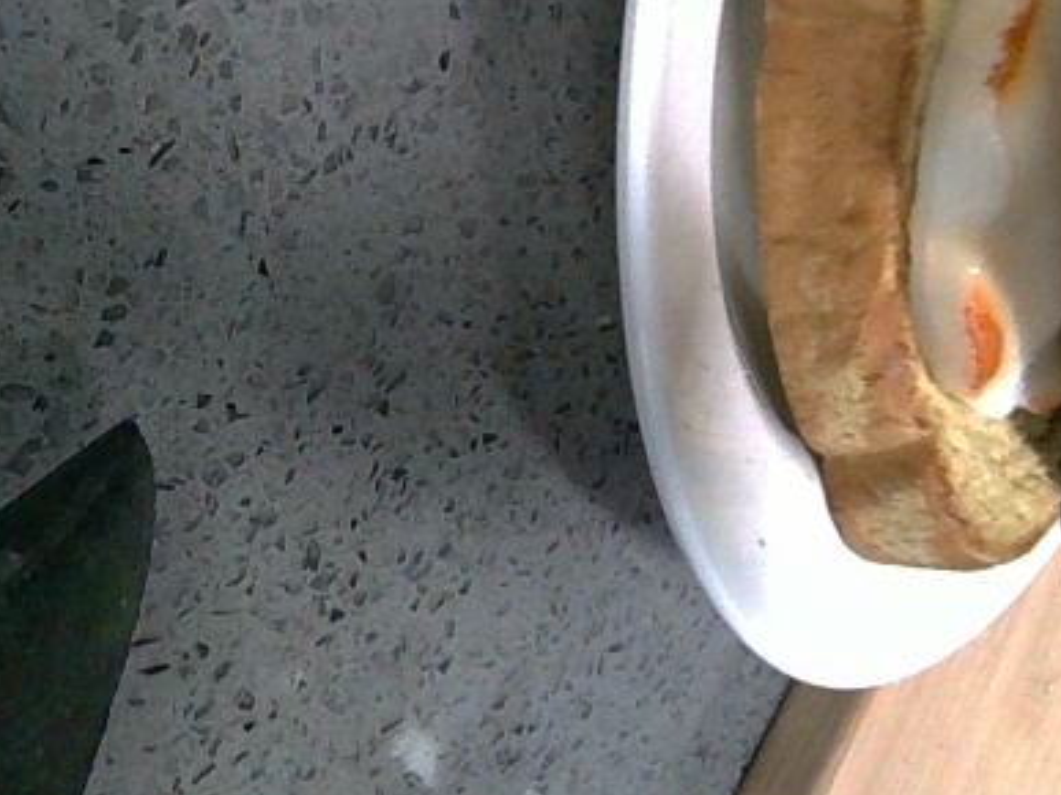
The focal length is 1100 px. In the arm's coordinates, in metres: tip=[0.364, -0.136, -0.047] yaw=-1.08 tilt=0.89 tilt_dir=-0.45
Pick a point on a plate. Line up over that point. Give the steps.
Plate: pixel (829, 615)
Spot straight below the gripper: (361, 415)
Error right in the picture ≈ 0.066 m
Error up in the picture ≈ -0.033 m
Picture right, in the arm's axes = (cos(yaw), sin(yaw)) = (cos(-1.08), sin(-1.08)) = (0.471, -0.882)
Picture up, in the arm's axes = (-sin(yaw), cos(yaw)) = (0.882, 0.471)
Move = error right × picture right + error up × picture up = 0.066 × (0.471, -0.882) + (-0.033) × (0.882, 0.471) = (0.002, -0.074) m
New position = tip + move = (0.364, -0.136) + (0.002, -0.074) = (0.366, -0.210) m
Distance to move = √(0.002² + (-0.074)²) = 0.074 m
Lined up already (within 0.02 m)? 0.074 ≥ 0.02, so no
